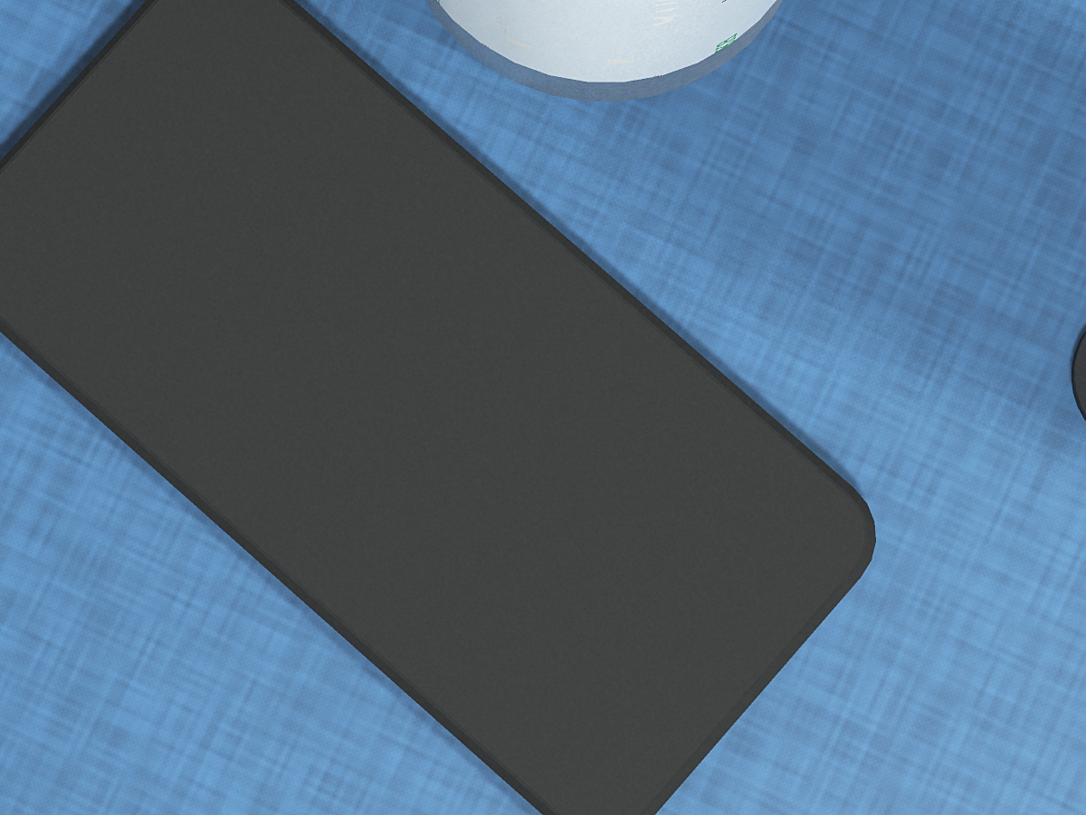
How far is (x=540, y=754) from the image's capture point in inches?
15.33

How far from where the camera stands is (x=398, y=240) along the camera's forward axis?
0.40 m

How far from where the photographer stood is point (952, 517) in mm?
401

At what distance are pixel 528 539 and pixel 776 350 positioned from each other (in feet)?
0.17

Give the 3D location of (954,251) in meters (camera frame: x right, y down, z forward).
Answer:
(0.067, -0.026, 0.405)

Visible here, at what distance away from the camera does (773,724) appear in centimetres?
39.8

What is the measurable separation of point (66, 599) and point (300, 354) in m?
0.06

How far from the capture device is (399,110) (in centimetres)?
39.9

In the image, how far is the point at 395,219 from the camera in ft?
1.30

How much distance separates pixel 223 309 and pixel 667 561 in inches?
3.20

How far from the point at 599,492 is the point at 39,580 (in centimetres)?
9.2

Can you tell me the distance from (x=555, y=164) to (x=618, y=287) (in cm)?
2.5

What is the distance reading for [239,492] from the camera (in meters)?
0.39

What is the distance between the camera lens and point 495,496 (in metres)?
0.39

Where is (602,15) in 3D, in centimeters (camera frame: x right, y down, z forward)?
(0.8, -5.5, 35.0)

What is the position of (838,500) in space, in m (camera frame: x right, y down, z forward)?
(0.047, 0.015, 0.393)

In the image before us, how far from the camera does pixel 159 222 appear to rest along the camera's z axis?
15.63 inches

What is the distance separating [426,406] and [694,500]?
0.04 metres
